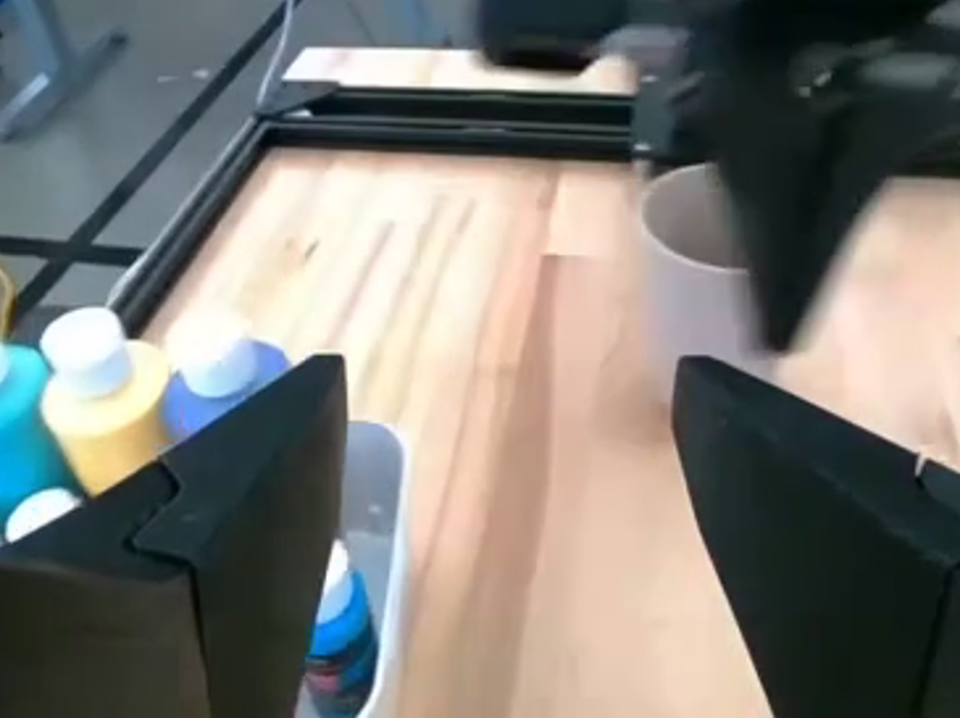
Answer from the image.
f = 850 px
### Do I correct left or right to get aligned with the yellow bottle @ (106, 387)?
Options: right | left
left

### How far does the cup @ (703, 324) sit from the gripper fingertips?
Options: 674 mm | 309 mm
309 mm

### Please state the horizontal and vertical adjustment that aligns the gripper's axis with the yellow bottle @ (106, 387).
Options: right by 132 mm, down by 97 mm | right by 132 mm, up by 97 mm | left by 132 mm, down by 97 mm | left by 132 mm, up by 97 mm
left by 132 mm, down by 97 mm

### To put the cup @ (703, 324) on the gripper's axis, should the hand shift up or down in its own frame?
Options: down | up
down

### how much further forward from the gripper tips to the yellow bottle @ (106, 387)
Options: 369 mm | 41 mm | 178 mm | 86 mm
178 mm

